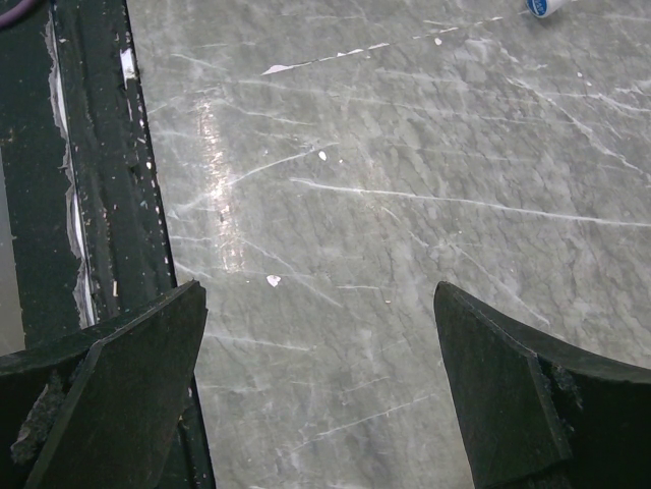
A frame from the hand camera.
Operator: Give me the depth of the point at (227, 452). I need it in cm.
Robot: roughly 28.2 centimeters
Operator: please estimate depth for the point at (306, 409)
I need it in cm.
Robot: roughly 28.7 centimeters
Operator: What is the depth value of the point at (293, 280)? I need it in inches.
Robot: roughly 12.0 inches
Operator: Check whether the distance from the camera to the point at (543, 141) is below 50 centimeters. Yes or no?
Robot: yes
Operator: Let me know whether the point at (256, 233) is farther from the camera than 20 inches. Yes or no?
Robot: no
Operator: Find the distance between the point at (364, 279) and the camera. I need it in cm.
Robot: roughly 30.4 centimeters
